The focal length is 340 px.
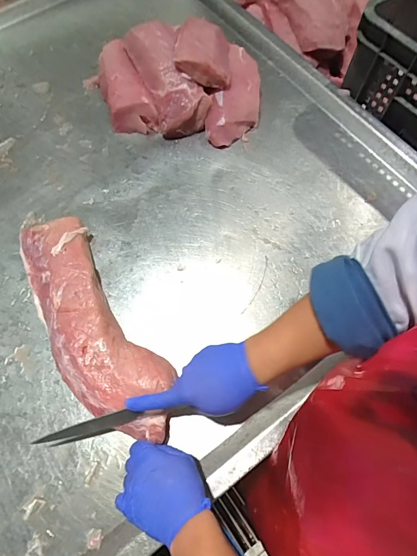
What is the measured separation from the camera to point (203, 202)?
0.66 metres

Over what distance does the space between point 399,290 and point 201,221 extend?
38.4 centimetres

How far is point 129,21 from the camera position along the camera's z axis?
832 millimetres

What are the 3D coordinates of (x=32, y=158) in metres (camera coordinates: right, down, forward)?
(-0.360, -0.244, 0.703)

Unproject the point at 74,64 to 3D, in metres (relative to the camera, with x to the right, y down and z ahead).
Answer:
(-0.307, -0.488, 0.787)

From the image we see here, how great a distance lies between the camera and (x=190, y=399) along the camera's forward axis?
42.7cm

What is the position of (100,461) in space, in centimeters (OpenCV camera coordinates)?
(-15.7, 26.7, 50.0)

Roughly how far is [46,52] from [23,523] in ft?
3.10

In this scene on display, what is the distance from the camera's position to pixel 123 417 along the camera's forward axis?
1.555ft

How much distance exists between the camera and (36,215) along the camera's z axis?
0.66 metres

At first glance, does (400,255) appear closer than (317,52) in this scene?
Yes

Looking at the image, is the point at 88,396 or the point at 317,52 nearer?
the point at 88,396

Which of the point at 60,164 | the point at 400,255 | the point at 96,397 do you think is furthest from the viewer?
the point at 60,164

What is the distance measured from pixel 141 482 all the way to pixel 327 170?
0.61m

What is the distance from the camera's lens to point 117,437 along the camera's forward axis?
507mm

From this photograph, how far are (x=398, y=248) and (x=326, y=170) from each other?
0.40 m

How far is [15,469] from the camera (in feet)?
1.65

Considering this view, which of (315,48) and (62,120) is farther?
(315,48)

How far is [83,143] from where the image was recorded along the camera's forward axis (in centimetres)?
70.6

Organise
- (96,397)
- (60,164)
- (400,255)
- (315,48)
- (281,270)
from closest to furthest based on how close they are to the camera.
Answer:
1. (400,255)
2. (96,397)
3. (281,270)
4. (60,164)
5. (315,48)

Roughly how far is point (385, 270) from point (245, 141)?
18.31 inches

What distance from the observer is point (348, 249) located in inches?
24.06

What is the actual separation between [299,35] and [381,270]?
0.85 m
